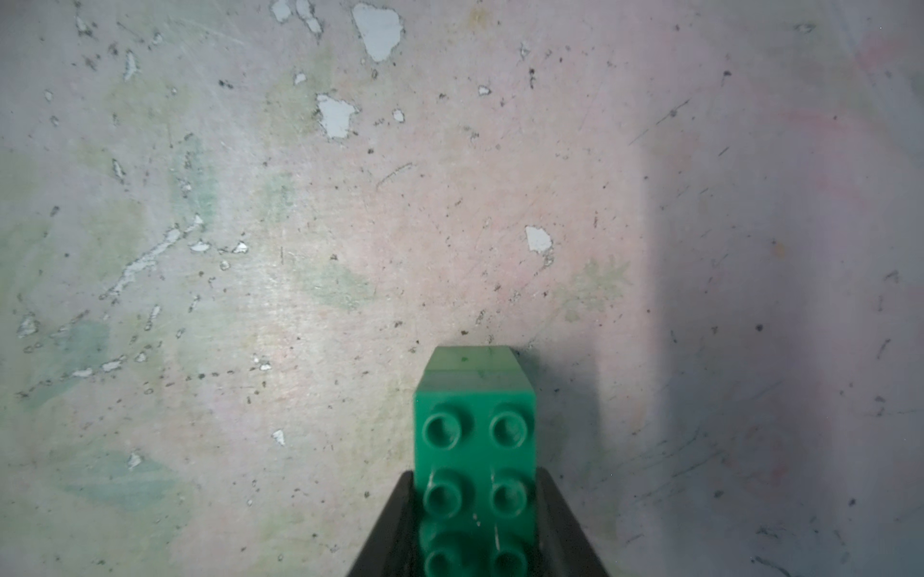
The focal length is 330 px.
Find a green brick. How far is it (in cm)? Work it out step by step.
Position in the image: (473, 397)
Edge pixels: (415, 461), (535, 461)
Span in the image = 535 - 415 = 120 px
Actual span ~ 3.0 cm
Depth = focal length * actual span / span in the image = 330 * 3.0 / 120 = 8.2 cm
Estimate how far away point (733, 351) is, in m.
0.14
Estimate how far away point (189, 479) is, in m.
0.14
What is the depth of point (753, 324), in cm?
14.4
